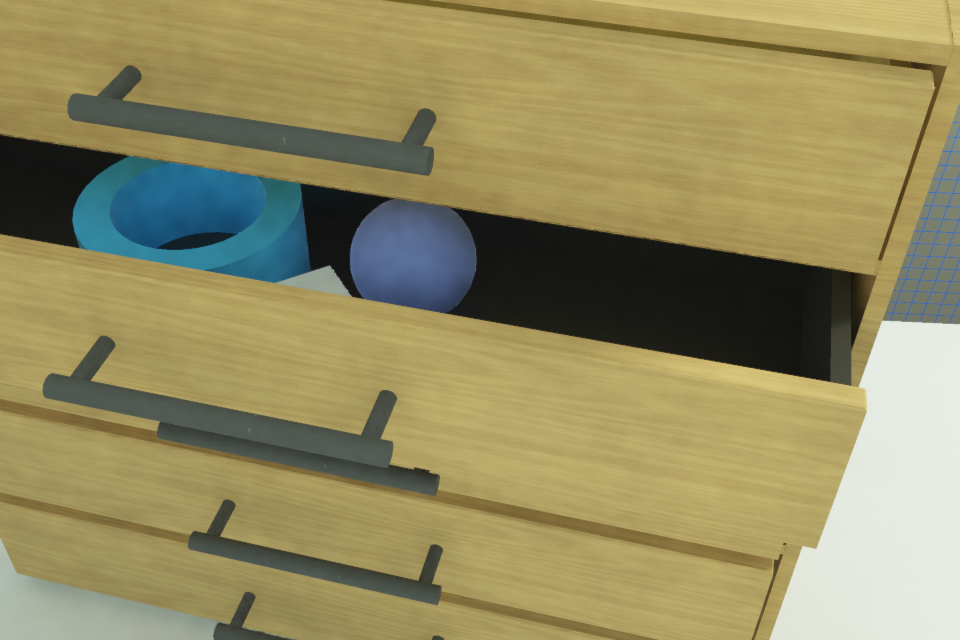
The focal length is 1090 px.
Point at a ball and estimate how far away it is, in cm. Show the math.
Location: (413, 256)
Edges: (352, 243), (475, 265)
Span in the image = √((475 - 352)² + (265 - 243)²) = 125 px
True span ≈ 6.0 cm
Depth = focal length × true span / span in the image = 1090 × 6.0 / 125 = 52.3 cm
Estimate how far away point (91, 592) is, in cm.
77.7
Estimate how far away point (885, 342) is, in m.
0.981
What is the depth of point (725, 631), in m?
0.614
